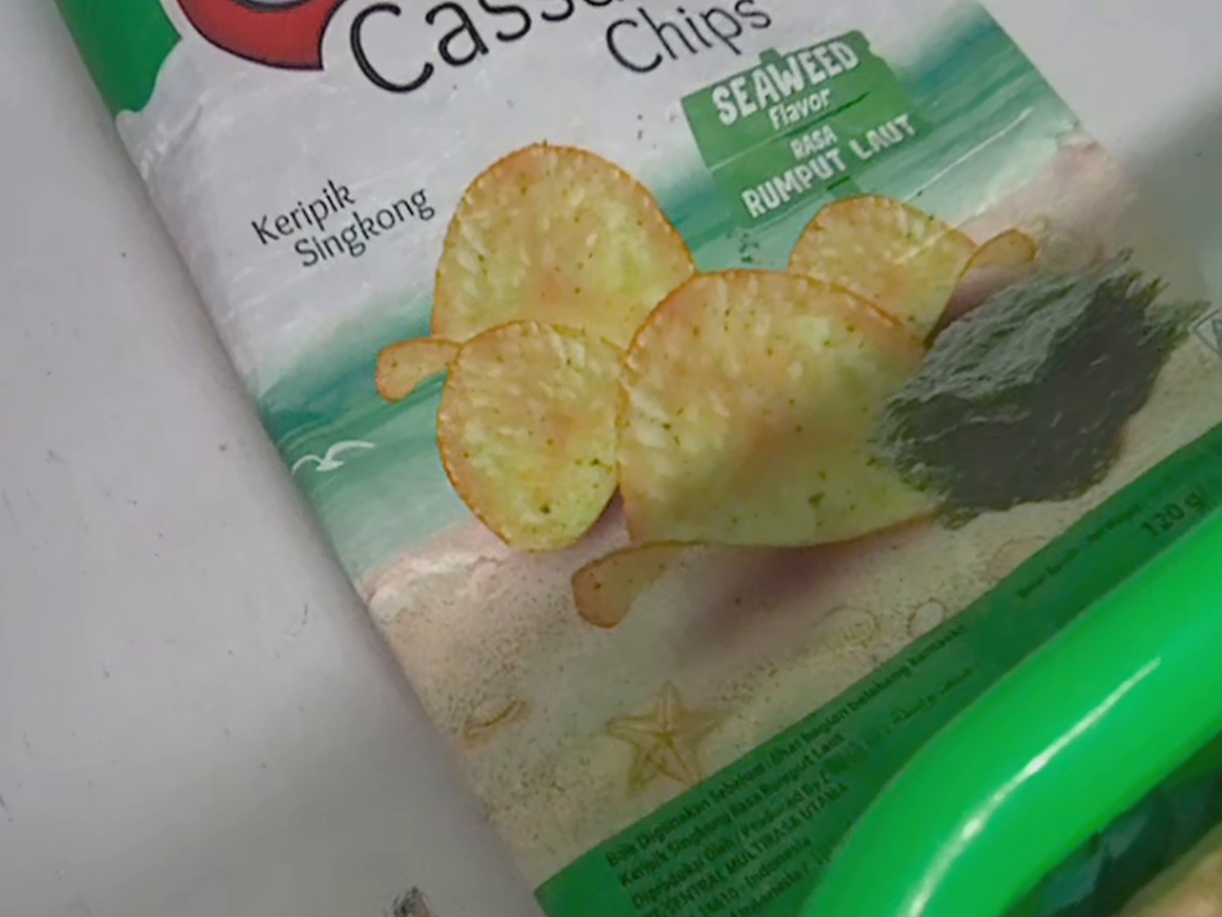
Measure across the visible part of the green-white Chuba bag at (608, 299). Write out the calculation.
True size: about 18.8 cm
Edges: (295, 482), (1024, 56)
Apparent size = sqrt((1024 - 295)^2 + (482 - 56)^2) = 844 px
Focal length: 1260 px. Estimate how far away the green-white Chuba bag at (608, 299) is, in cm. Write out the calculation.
Depth = focal length * true size / apparent size = 1260 * 18.8 / 844 = 28.1 cm
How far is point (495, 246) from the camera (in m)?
0.265
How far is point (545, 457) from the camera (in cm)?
25.4
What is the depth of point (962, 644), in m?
0.239
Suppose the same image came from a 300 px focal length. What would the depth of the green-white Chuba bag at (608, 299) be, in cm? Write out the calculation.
Depth = focal length * true size / apparent size = 300 * 18.8 / 844 = 6.7 cm
